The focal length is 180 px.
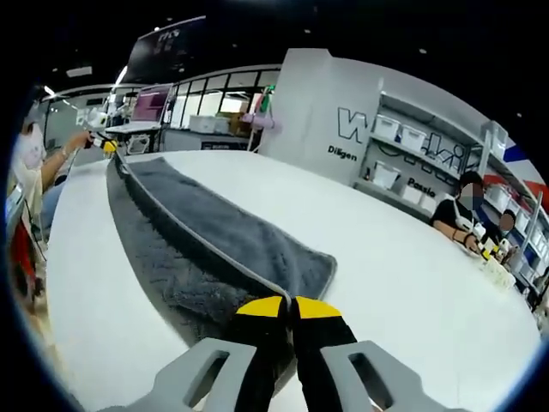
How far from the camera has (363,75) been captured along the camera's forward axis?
6.463 ft

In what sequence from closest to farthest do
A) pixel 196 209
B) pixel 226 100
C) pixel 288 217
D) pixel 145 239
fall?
pixel 145 239 < pixel 196 209 < pixel 288 217 < pixel 226 100

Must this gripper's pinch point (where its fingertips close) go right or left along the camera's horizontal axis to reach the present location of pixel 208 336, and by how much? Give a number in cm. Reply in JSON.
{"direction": "left", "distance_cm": 7.6}

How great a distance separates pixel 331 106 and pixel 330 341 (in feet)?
9.600

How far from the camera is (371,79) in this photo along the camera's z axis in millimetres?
1944

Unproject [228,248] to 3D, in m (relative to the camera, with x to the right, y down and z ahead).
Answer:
(-0.083, 0.049, 0.253)

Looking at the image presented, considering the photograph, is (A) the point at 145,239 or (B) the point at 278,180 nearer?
(A) the point at 145,239

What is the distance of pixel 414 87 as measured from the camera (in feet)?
5.420

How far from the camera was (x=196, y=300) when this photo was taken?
0.468ft

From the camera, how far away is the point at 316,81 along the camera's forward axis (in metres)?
2.268

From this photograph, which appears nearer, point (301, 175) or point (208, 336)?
point (208, 336)

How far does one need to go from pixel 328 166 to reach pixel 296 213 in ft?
7.952

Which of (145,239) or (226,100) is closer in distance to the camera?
(145,239)

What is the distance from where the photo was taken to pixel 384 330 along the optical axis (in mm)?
172

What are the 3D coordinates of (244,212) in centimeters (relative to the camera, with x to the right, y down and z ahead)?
(-8.0, -0.4, 35.2)

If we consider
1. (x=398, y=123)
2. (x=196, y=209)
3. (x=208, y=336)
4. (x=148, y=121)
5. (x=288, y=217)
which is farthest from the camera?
(x=398, y=123)

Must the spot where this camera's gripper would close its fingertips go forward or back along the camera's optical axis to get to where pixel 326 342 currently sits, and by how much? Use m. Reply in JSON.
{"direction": "back", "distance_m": 0.061}

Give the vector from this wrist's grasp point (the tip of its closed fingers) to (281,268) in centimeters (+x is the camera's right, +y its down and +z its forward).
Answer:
(-1.6, 1.6, 10.8)

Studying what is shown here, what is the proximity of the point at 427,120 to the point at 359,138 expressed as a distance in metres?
1.078

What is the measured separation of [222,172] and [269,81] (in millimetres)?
3874

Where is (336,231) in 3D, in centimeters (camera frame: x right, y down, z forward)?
(11.9, 3.9, 40.8)

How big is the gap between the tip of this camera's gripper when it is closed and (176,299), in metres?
0.119

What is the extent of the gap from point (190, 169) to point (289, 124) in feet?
8.097

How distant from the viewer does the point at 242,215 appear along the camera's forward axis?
0.338 metres

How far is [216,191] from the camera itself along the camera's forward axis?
17.31 inches

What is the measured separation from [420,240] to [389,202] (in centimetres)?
200.0

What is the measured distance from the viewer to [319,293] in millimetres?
209
